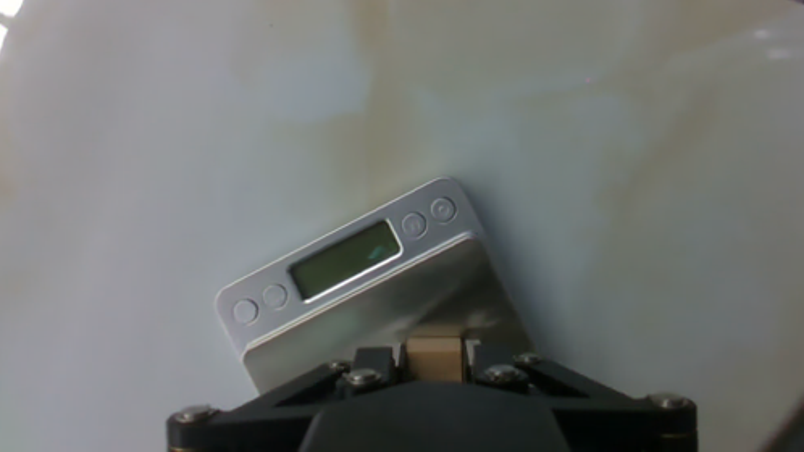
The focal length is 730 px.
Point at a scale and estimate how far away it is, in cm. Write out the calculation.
Pixel: (393, 281)
Edge pixels: (250, 374), (489, 260)
Span in pixels = √((489 − 250)² + (374 − 260)²) = 265 px
Actual span ≈ 9.9 cm
Distance from the camera = focal length × actual span ÷ span in pixels = 730 × 9.9 ÷ 265 = 27.3 cm
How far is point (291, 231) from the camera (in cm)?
28.8
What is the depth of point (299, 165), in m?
0.288
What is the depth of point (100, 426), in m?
0.290
